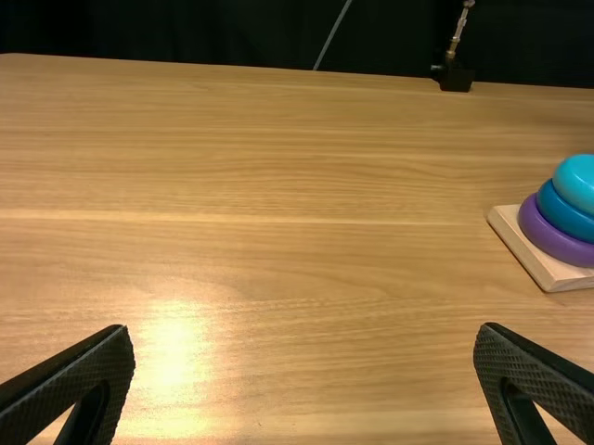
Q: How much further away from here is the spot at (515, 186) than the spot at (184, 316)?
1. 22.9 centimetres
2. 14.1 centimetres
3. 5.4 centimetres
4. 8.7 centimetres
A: 2
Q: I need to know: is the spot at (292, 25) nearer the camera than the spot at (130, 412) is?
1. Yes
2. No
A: 2
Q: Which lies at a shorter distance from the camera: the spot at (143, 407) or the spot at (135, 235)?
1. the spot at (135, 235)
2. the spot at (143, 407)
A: 2
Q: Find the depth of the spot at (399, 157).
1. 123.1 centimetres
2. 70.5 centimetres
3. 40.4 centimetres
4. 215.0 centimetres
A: 3
